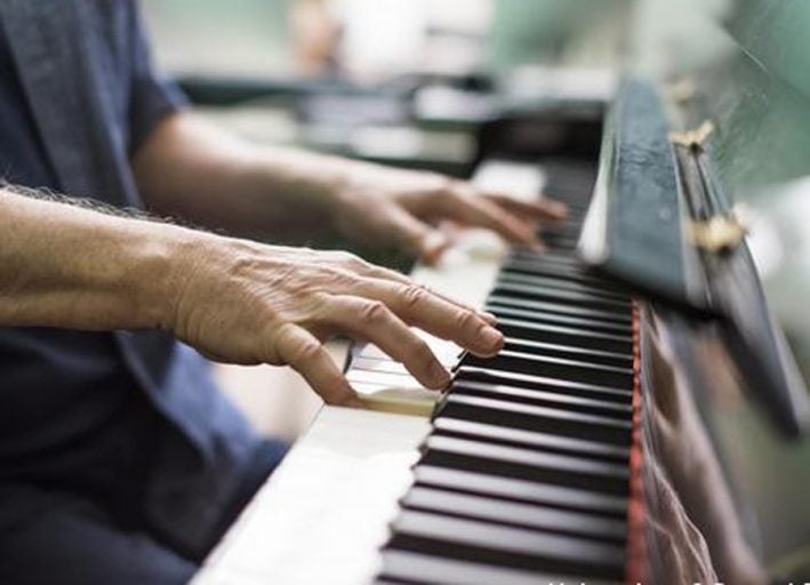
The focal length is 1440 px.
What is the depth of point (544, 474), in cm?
60.9
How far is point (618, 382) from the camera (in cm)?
67.4
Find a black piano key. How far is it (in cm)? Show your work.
Location: (504, 545)
Edge pixels: (392, 529), (623, 563)
Apparent span = √((623 − 392)² + (563 − 529)²) = 233 px
True span ≈ 9.3 cm
Depth = focal length × true span / apparent span = 1440 × 9.3 / 233 = 57.5 cm
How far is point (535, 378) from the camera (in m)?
0.674
